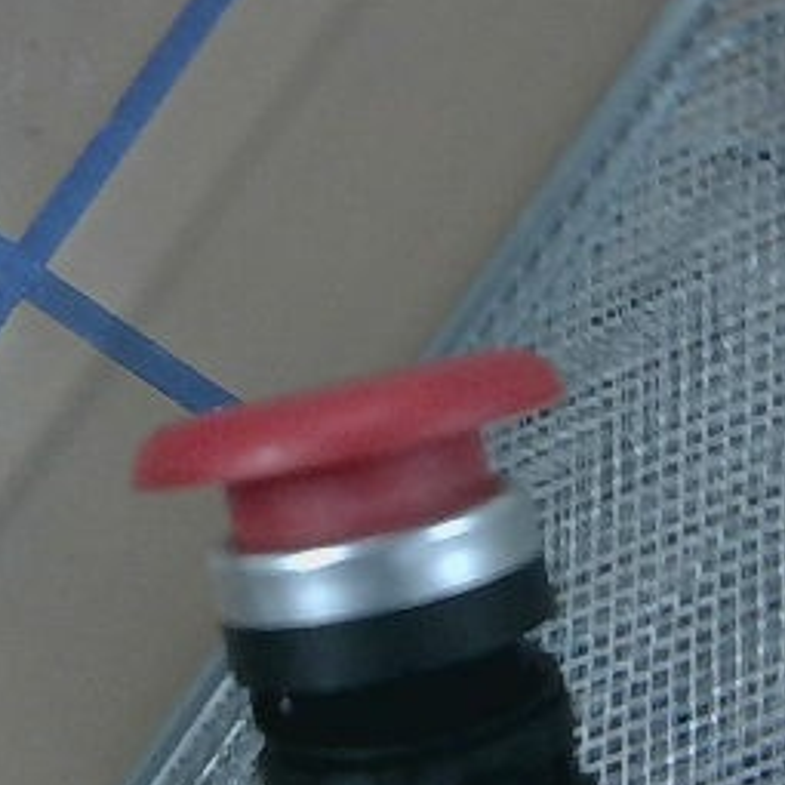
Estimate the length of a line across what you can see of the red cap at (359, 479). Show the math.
Actual size ≈ 1.5 cm
Edge pixels: (338, 384), (372, 534)
Size in pixels = √((372 − 338)² + (534 − 384)²) = 154 px
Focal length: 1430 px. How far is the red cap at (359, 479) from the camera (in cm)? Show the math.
Depth = focal length × actual size / size in pixels = 1430 × 1.5 / 154 = 13.9 cm
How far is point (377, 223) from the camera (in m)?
0.380
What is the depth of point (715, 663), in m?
0.353
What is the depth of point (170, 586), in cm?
37.5
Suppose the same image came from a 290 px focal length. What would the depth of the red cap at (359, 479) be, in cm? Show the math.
Depth = focal length × actual size / size in pixels = 290 × 1.5 / 154 = 2.8 cm
